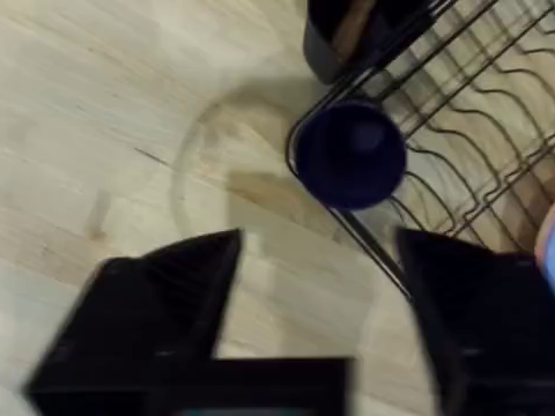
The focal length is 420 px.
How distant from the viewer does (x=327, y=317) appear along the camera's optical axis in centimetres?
42.9

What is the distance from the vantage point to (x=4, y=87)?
0.360 m

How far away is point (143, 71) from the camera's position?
14.42 inches

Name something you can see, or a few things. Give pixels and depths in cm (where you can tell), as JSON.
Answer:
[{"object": "dark navy cup", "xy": [349, 155], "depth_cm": 36.0}, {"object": "black wire rack", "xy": [481, 127]}]

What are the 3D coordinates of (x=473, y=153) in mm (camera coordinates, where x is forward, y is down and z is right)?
(410, -55, 197)

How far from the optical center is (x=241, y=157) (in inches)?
15.32

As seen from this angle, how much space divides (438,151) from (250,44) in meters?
0.206

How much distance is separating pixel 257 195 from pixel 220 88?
101 mm

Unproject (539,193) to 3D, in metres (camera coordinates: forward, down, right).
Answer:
(0.425, -0.015, 0.276)

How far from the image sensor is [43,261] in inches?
15.39

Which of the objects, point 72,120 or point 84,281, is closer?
point 72,120

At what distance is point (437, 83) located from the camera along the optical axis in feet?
1.286

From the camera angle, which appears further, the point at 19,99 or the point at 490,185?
the point at 490,185

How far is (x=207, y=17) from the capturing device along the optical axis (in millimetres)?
362

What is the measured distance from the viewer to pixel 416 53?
1.256 ft

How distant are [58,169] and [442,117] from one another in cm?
35.1

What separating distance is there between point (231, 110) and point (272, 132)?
0.041 meters
